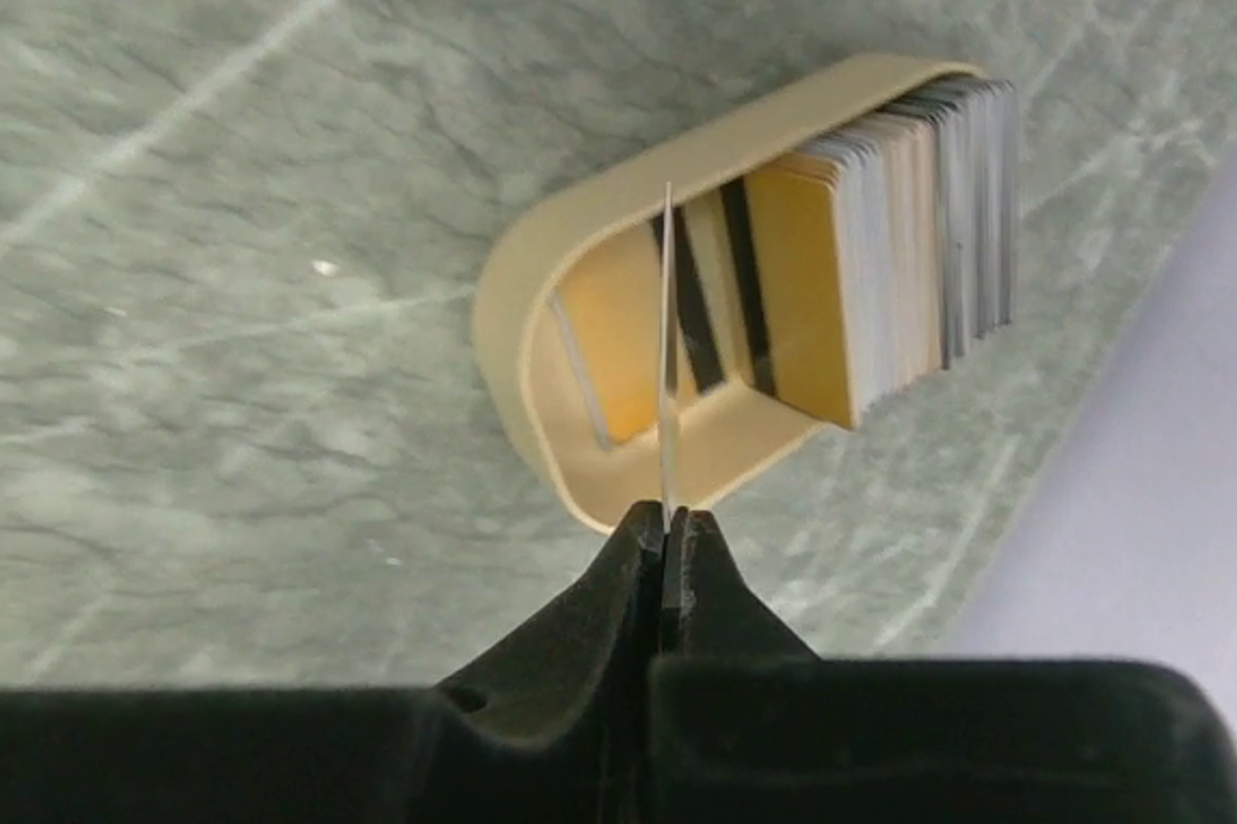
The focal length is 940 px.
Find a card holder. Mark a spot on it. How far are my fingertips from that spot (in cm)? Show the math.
Where the fingertips would meet: at (674, 528), depth ≈ 14.9 cm
Card holder: at (838, 275), depth ≈ 27.1 cm
Ahead = object depth − fingertip depth = 27.1 − 14.9 = 12.2 cm
Right of the fingertips ≈ 4.2 cm
Down from the fingertips ≈ -5.8 cm
Total distance = √(ahead² + right² + down²) = √(12.2² + 4.2² + (-5.8)²) = 14.1 cm
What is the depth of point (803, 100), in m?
0.285
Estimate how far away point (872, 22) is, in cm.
31.7
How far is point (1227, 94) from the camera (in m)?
0.469
